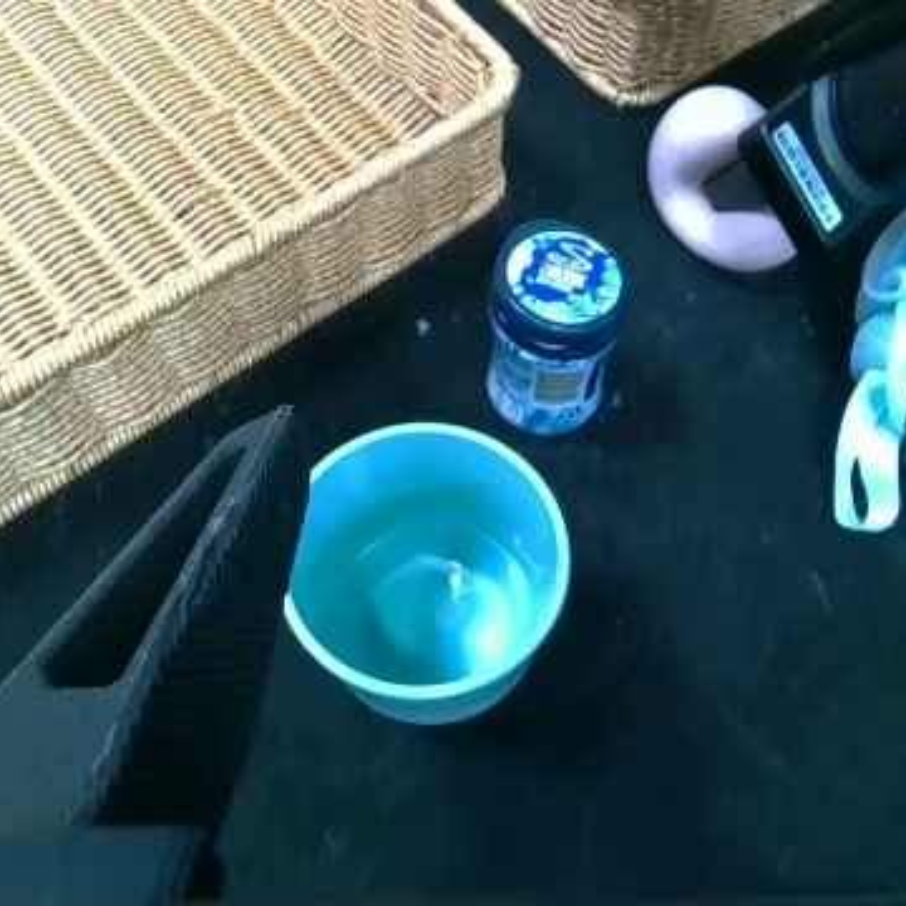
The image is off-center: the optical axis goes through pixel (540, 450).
> Relative to the camera, what is the 3D location of the small blue-lidded jar? Give three values in inches along the axes x right, y up, z backward.
(0.3, 2.0, -11.0)
> Where in 3D space is the teal cup, relative to the camera? Use the camera axes x right, y up, z backward and give the answer in inches.
(-1.5, -1.7, -12.1)
